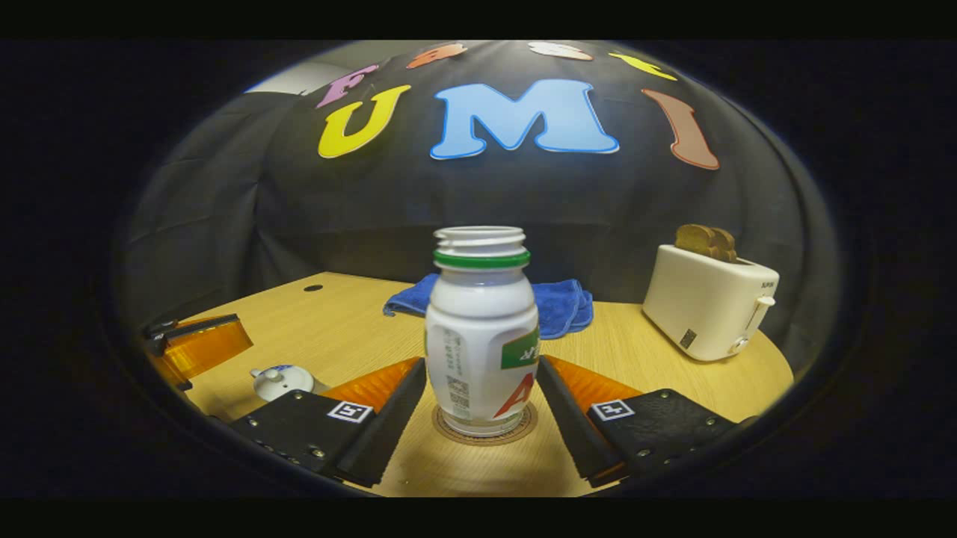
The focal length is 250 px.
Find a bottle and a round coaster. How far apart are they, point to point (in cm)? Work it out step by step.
Bottle: at (483, 311), depth ≈ 9.9 cm
Round coaster: at (529, 415), depth ≈ 16.9 cm
Difference across the image ≈ 11.1 cm
Depth difference = 16.9 - 9.9 = 7.0 cm
Distance = √(difference across the image² + depth difference²) = √(11.1² + 7.0²) = 13.1 cm
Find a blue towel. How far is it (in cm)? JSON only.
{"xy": [566, 311], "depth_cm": 33.8}
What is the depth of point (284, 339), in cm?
29.3
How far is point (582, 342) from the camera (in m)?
0.279
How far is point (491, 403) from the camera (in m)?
0.119
